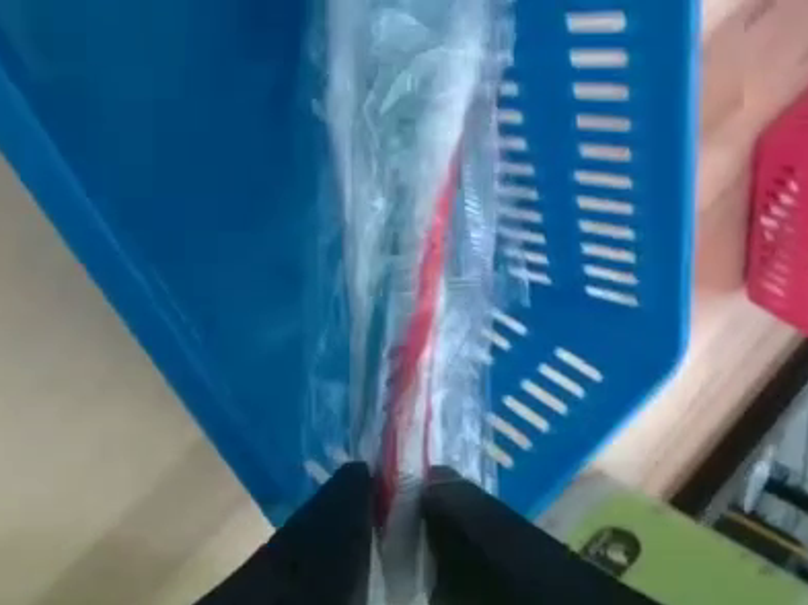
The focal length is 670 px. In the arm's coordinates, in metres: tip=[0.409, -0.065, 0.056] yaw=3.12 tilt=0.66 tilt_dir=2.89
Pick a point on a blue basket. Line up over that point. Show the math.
Blue basket: pixel (140, 99)
Going straight down, the gripper lands at: (225, 350)
Gap right in the picture ≈ -0.012 m
Gap up in the picture ≈ 0.055 m
Picture right, in the arm's axes = (cos(yaw), sin(yaw)) = (cos(3.12), sin(3.12)) = (-1.000, 0.022)
Picture up, in the arm's axes = (-sin(yaw), cos(yaw)) = (-0.022, -1.000)
Move = gap right × picture right + gap up × picture up = -0.012 × (-1.000, 0.022) + 0.055 × (-0.022, -1.000) = (0.011, -0.055) m
Target = tip + move = (0.409, -0.065) + (0.011, -0.055) = (0.420, -0.120) m
Length of the move = √(0.011² + (-0.055)²) = 0.056 m
Lined up before the move (within 0.02 m)? 0.056 ≥ 0.02, so no
